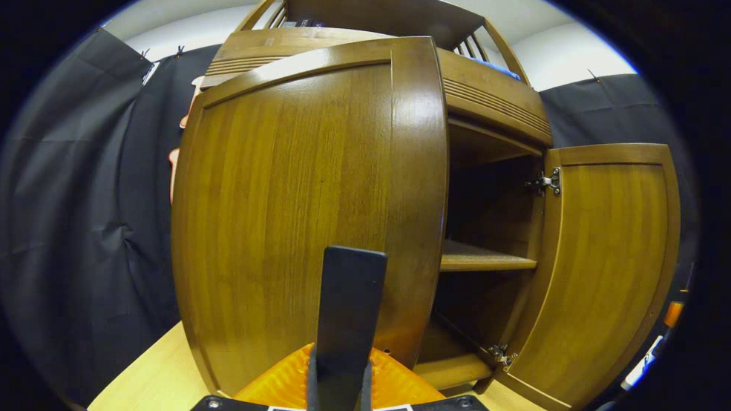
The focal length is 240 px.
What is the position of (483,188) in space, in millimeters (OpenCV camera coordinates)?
(279, -53, 514)

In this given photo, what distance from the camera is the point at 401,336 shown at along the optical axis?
12.1 centimetres

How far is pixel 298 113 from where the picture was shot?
16.8cm

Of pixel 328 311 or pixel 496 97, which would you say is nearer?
pixel 328 311

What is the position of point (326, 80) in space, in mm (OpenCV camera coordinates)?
(-27, -113, 162)

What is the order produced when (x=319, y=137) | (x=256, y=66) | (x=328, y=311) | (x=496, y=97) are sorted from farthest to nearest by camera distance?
(x=496, y=97) → (x=256, y=66) → (x=319, y=137) → (x=328, y=311)

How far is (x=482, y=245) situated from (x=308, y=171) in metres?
0.469

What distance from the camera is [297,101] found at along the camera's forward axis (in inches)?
6.62

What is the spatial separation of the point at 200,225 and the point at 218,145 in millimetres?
92

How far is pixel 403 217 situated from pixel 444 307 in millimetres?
598

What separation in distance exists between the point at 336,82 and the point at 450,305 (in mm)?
637

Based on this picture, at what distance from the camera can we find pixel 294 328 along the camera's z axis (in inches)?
6.15

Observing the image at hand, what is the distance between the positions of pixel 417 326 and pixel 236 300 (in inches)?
6.30

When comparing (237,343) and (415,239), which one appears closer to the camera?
(415,239)

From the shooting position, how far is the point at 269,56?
0.232 m

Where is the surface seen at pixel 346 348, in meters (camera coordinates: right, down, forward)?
(-0.007, 0.076, 0.093)

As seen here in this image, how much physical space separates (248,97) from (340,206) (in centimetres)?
15.3

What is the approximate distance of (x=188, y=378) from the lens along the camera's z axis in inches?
10.21

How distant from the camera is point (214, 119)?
197mm

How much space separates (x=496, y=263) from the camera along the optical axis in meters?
0.311

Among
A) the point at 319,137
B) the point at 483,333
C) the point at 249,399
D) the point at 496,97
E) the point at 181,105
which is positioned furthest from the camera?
the point at 181,105

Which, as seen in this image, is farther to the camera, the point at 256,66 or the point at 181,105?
the point at 181,105

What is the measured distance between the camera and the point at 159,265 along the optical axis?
667 mm
